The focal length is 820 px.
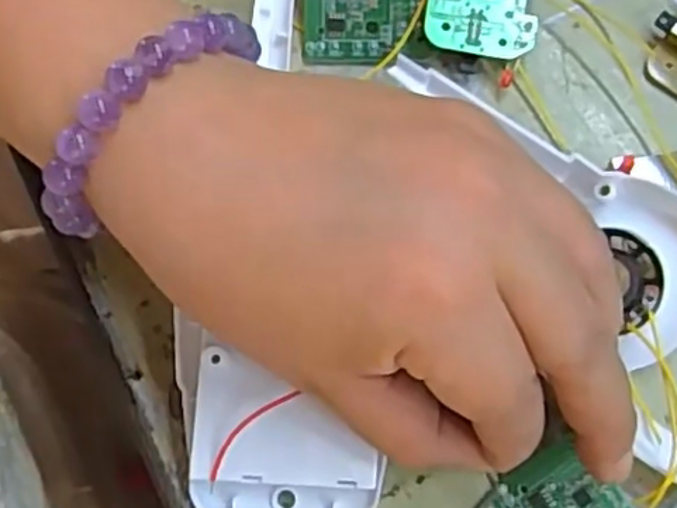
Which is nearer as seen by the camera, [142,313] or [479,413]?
[479,413]

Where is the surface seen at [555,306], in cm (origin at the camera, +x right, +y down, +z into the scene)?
(4.4, 1.1, 16.5)

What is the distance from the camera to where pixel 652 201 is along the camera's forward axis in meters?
0.212

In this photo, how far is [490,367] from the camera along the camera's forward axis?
0.163 m

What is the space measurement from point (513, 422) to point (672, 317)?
63 mm

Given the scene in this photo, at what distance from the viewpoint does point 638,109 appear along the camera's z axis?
0.243 metres

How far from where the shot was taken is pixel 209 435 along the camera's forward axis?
8.25 inches

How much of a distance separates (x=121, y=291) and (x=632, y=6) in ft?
0.587

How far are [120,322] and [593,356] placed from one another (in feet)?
0.438

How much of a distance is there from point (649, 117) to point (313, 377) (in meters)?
0.135

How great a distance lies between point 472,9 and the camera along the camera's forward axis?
0.798ft

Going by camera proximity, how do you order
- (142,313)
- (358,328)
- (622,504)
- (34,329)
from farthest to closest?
(34,329) → (142,313) → (622,504) → (358,328)

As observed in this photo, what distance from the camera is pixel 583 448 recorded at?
18.9 centimetres

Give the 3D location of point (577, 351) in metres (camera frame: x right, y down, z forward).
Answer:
(0.051, 0.021, 0.170)

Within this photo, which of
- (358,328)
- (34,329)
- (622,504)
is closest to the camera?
(358,328)

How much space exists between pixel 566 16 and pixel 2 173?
0.269m

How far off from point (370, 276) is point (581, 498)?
0.095 m

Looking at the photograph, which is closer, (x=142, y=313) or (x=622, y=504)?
(x=622, y=504)

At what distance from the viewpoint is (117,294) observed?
24.2 centimetres

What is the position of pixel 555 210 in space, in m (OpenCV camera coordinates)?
(0.047, -0.009, 0.174)

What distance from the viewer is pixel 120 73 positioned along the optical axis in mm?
172

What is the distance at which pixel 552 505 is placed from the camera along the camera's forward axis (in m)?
0.207

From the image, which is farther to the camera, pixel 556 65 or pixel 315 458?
pixel 556 65
